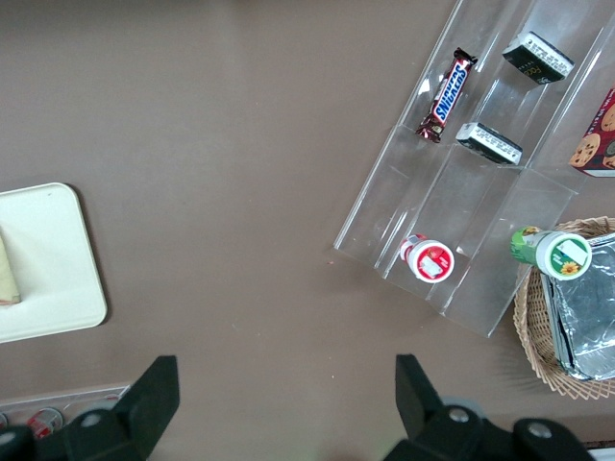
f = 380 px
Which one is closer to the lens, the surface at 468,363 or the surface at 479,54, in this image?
surface at 479,54

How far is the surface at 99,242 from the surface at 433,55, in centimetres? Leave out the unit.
60.8

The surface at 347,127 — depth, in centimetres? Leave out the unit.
60.4

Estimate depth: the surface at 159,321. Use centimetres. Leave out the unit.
65.1

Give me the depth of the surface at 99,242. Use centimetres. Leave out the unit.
62.8

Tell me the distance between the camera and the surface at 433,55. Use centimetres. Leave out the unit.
58.4

